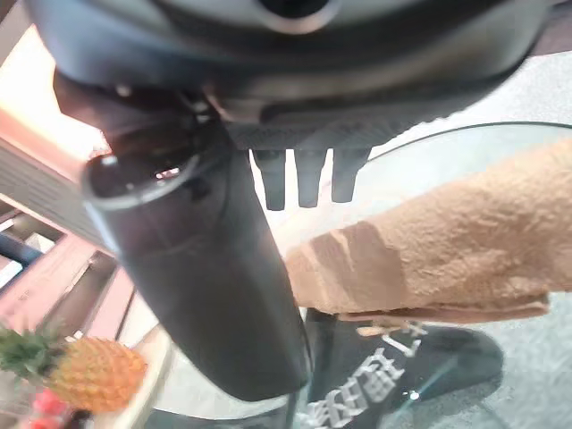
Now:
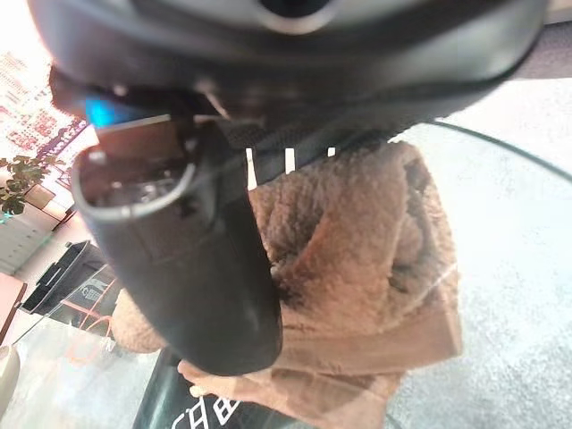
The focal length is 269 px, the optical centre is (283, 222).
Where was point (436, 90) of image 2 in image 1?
on the gripper
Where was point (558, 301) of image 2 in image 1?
out of view
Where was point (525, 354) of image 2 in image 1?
out of view
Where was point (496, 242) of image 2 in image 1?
out of view
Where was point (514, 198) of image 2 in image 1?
out of view
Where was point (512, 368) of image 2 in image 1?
out of view
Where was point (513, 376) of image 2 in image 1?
out of view
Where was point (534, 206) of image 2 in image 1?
out of view
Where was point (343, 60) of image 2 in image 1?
on the gripper
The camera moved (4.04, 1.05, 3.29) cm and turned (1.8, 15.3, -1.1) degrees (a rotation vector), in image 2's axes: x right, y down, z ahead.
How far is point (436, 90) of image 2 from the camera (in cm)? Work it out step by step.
In image 1: it moves with the camera, so can't triangulate
Estimated depth: about 5.1 cm
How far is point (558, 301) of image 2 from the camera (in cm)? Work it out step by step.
In image 1: out of view, so can't triangulate
Estimated depth: about 35.7 cm
